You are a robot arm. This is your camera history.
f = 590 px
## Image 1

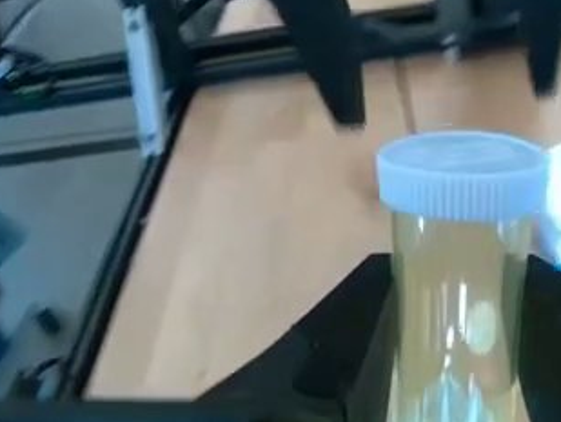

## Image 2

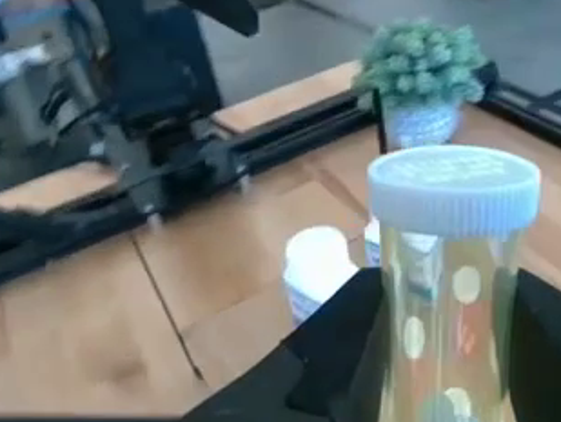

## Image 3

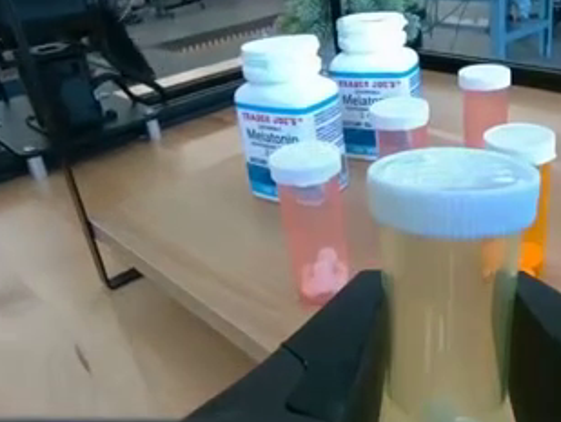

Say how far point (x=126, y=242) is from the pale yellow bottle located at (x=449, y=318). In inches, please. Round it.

10 inches

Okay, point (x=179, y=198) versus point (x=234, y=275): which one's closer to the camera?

point (x=234, y=275)

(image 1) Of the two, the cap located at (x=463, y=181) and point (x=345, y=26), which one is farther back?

point (x=345, y=26)

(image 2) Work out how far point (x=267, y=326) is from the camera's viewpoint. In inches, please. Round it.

18 inches

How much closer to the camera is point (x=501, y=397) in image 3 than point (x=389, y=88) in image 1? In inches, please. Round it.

20 inches

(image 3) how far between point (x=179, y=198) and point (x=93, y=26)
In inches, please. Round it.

11 inches

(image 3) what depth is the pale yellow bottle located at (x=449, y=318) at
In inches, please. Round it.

3 inches

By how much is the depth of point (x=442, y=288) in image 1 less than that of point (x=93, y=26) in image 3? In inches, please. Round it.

19 inches

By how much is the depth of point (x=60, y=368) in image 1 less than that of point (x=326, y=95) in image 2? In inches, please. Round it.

14 inches

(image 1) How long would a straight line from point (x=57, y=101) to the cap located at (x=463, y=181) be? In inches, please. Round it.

30 inches

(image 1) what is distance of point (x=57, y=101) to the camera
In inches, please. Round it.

31 inches

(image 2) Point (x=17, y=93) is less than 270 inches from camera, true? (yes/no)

yes

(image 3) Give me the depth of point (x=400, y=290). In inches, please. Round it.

3 inches

